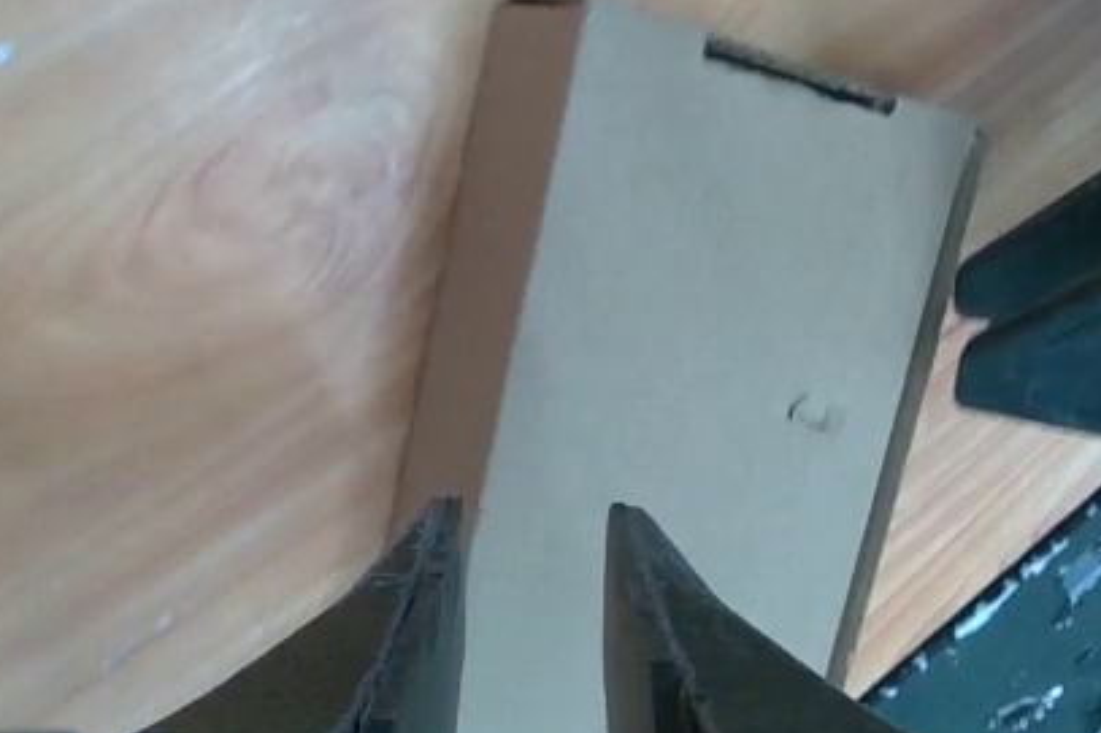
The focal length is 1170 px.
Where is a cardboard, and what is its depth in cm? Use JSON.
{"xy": [710, 215], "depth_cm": 17.8}
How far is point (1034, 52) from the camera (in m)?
0.243
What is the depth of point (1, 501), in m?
0.169
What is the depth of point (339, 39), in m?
0.175
